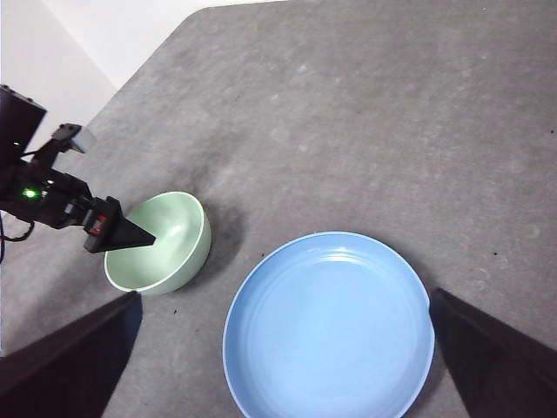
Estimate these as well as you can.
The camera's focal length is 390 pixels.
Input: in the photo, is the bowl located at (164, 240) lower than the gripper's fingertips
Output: No.
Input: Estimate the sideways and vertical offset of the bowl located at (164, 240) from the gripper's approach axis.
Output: In the gripper frame, pointing the fingers straight at the bowl located at (164, 240) calls for a shift of 16.3 centimetres left and 16.2 centimetres down.
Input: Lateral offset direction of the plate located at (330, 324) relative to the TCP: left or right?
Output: To reach the plate located at (330, 324), the hand has to go right.
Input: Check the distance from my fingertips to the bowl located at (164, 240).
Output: The distance from the fingertips to the bowl located at (164, 240) is 44.0 centimetres.
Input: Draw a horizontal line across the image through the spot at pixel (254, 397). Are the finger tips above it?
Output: Yes.
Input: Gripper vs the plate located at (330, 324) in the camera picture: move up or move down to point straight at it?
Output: As shown by the wrist cam, the gripper reaches the plate located at (330, 324) in aim by moving down.
